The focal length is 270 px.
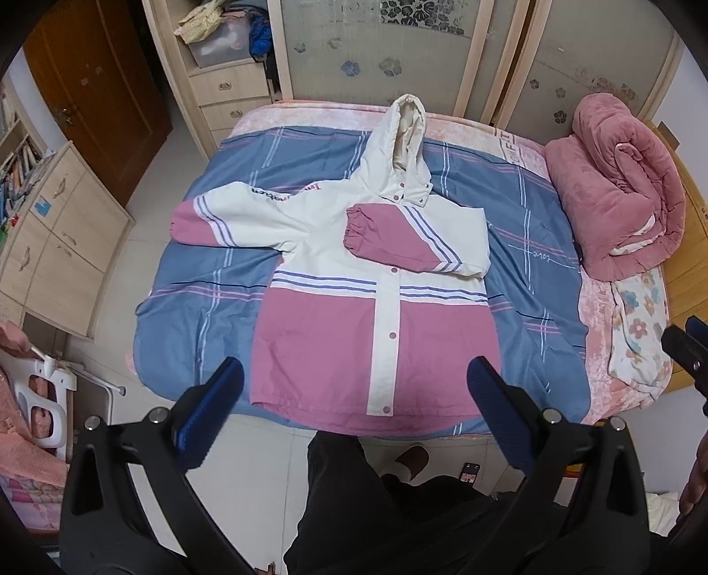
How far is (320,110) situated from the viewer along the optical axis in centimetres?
98.5

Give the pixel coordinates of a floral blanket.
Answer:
(637,327)

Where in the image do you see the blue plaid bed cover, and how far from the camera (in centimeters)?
(531,265), 68.2 centimeters

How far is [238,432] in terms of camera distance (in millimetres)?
906

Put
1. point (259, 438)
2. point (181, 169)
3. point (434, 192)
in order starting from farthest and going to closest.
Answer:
point (181, 169)
point (259, 438)
point (434, 192)

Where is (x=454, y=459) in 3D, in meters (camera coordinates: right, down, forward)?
(0.406, 0.721, 0.873)

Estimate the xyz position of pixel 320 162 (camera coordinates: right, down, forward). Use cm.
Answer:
(-10.9, -38.0, 80.8)

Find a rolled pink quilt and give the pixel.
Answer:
(620,199)

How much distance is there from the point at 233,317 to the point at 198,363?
0.467 ft

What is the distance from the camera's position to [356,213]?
67.8cm

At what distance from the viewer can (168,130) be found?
1.748 m

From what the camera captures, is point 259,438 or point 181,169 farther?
point 181,169

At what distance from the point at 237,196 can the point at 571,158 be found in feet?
3.816

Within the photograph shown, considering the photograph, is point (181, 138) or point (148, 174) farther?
point (181, 138)

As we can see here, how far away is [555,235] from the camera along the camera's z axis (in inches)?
28.51

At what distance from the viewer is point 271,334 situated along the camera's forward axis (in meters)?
0.561

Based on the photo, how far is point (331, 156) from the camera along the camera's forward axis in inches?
32.19

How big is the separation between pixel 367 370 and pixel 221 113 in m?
1.455

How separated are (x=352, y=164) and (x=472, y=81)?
2.210 feet

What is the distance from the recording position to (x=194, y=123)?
3.647ft
